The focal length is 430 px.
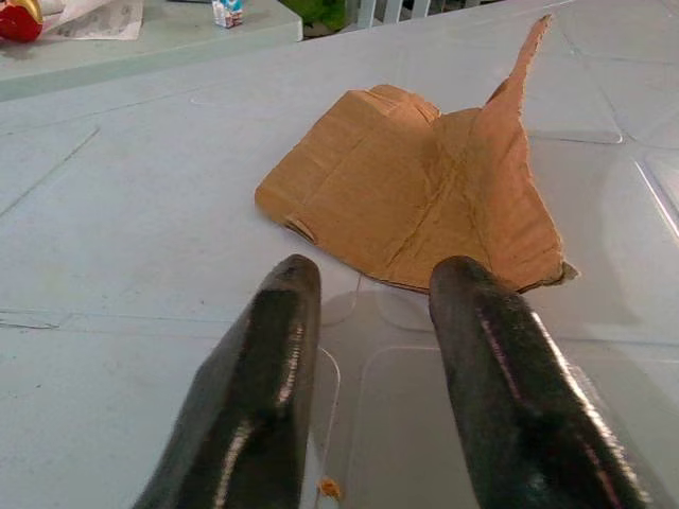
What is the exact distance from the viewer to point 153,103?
195mm

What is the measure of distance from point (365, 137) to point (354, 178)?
2.2 cm

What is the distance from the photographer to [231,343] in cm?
6.9

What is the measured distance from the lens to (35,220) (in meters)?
0.141

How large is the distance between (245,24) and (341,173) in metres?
0.960

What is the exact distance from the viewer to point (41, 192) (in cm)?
15.0

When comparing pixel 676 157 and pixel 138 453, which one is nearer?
pixel 138 453

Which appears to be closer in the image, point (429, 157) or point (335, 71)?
point (429, 157)

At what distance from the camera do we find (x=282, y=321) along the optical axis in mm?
69

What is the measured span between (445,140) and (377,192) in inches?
1.64

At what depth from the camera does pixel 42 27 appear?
2.800 feet

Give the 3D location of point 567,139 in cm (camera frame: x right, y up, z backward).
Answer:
(10.2, 4.8, -19.1)

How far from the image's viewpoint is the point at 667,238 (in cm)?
13.9

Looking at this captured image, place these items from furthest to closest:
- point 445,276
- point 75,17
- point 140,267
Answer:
1. point 75,17
2. point 140,267
3. point 445,276

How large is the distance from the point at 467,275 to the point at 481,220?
0.186ft

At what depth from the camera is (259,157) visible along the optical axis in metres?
0.175

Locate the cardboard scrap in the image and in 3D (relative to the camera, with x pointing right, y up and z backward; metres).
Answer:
[423, 191], at (0.030, 0.020, -0.151)

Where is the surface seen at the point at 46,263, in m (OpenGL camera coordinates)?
(-0.086, -0.004, -0.127)
